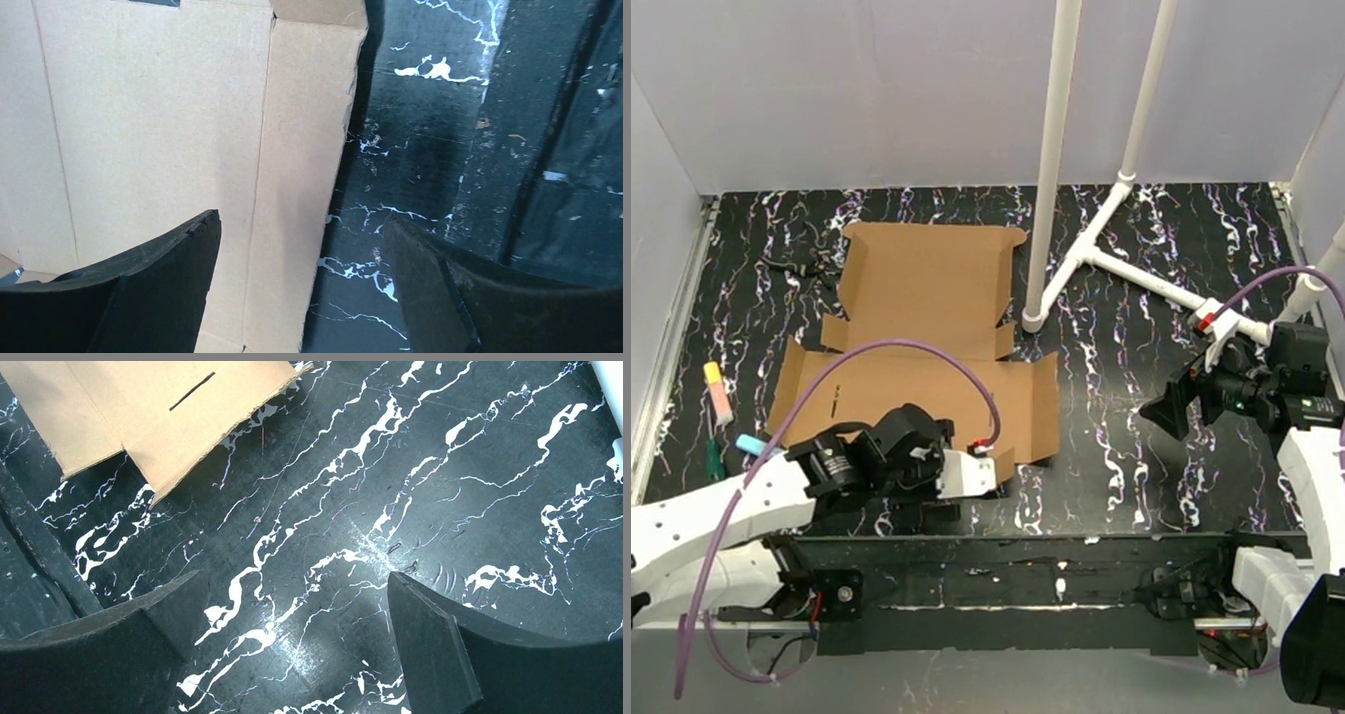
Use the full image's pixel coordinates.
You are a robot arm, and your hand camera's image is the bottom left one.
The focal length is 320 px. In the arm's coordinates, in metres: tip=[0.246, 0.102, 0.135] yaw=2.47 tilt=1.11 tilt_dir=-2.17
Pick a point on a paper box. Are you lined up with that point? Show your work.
Paper box: at (154, 412)
Where the gripper would land, going straight down: (323, 594)
Offset right in the picture ≈ -0.169 m
Offset up in the picture ≈ 0.187 m
Picture right, in the arm's axes = (cos(yaw), sin(yaw)) = (cos(2.47), sin(2.47)) = (-0.783, 0.622)
Picture up, in the arm's axes = (-sin(yaw), cos(yaw)) = (-0.622, -0.783)
Move = offset right · picture right + offset up · picture up = -0.169 · (-0.783, 0.622) + 0.187 · (-0.622, -0.783) = (0.016, -0.252) m
Target = tip + move = (0.246, 0.102) + (0.016, -0.252) = (0.262, -0.150) m
Distance to move = √(0.016² + (-0.252)²) = 0.253 m
Lined up (within 0.02 m)? 0.253 ≥ 0.02, so no
